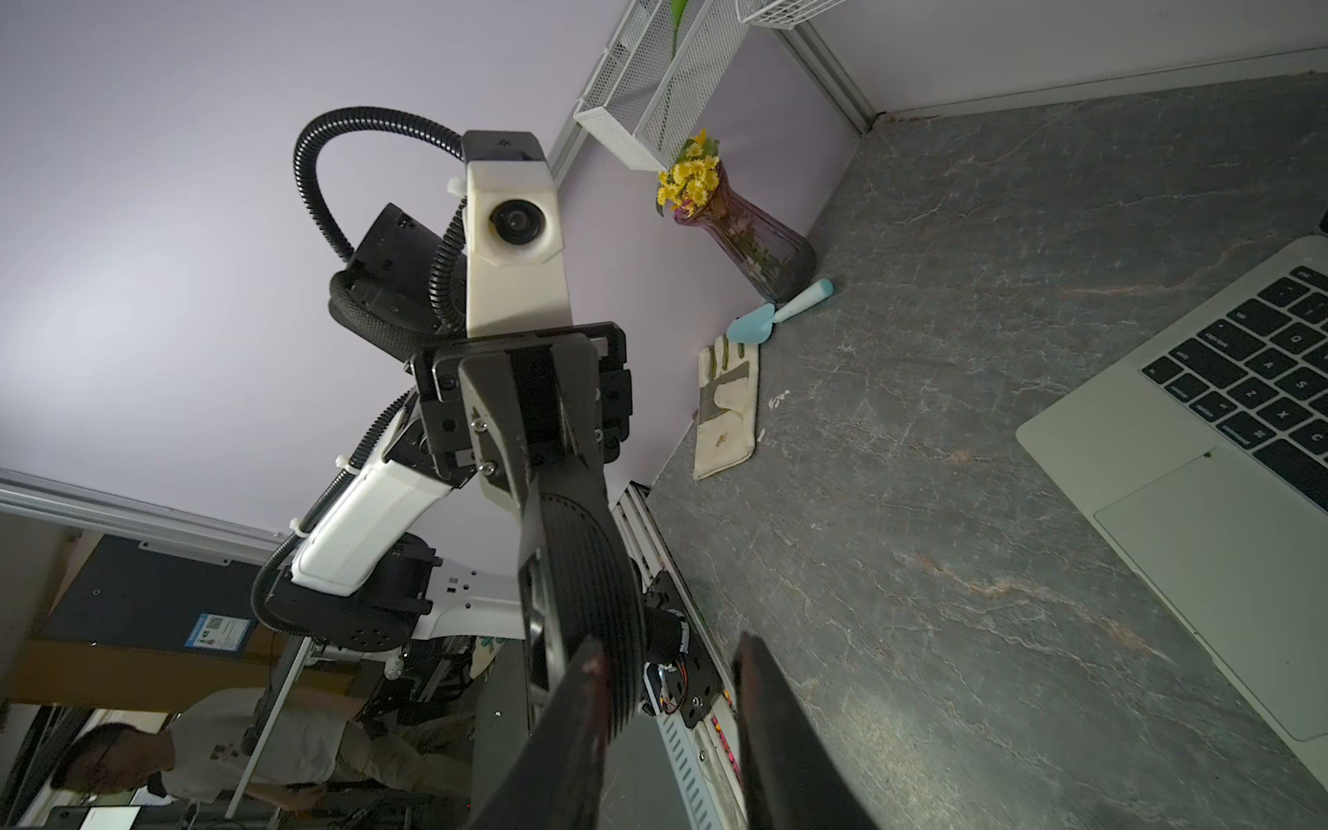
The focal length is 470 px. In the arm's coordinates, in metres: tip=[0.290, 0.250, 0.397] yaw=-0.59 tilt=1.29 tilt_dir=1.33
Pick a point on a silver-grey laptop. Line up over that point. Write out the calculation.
Silver-grey laptop: pixel (1183, 447)
Spot straight below the gripper: (1142, 759)
Offset right in the picture ~ 0.103 m
Offset up in the picture ~ 0.161 m
Picture right, in the arm's axes = (cos(yaw), sin(yaw)) = (cos(-0.59), sin(-0.59)) = (0.831, -0.556)
Picture up, in the arm's axes = (-sin(yaw), cos(yaw)) = (0.556, 0.831)
Move = offset right * picture right + offset up * picture up = 0.103 * (0.831, -0.556) + 0.161 * (0.556, 0.831) = (0.175, 0.077) m
Target = tip + move = (0.290, 0.250) + (0.175, 0.077) = (0.465, 0.327) m
Distance to move = sqrt(0.175**2 + 0.077**2) = 0.191 m
Already lined up (within 0.02 m)? 0.191 >= 0.02, so no
